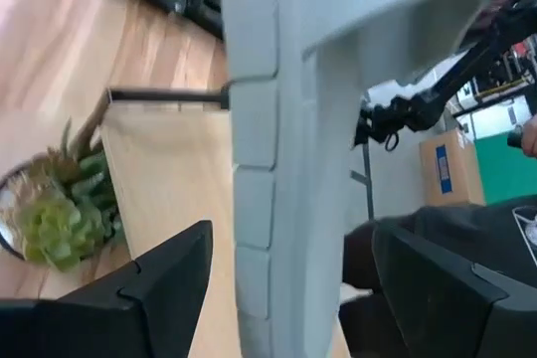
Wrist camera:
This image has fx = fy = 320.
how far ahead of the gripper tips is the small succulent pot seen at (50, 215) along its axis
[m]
0.146 meters
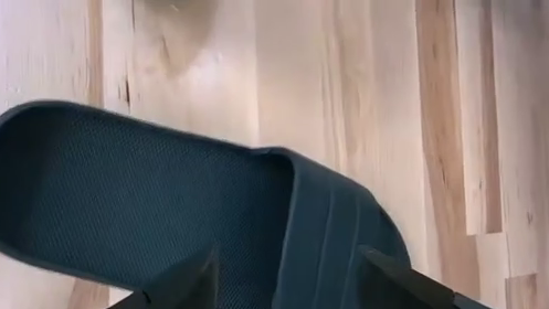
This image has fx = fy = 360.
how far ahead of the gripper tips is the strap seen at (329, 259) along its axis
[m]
0.056 meters
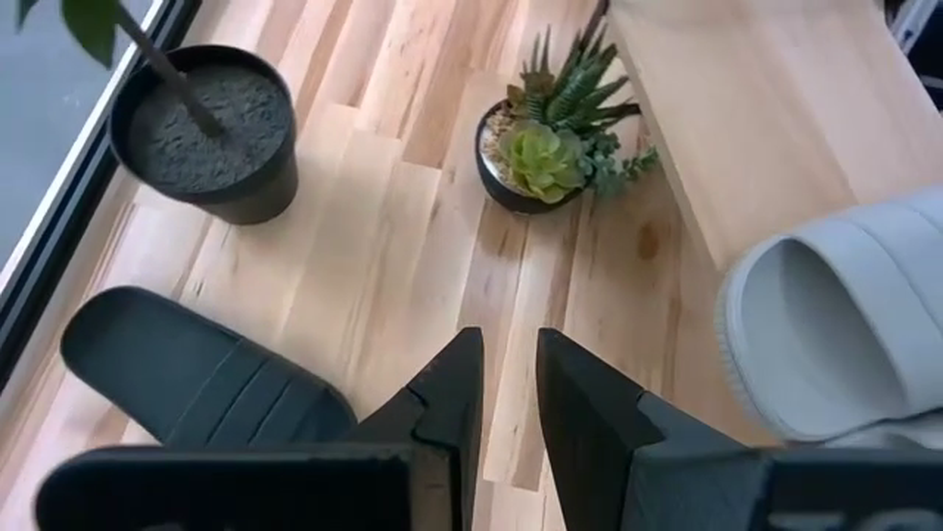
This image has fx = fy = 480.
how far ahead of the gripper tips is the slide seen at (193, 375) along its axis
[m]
0.185 meters
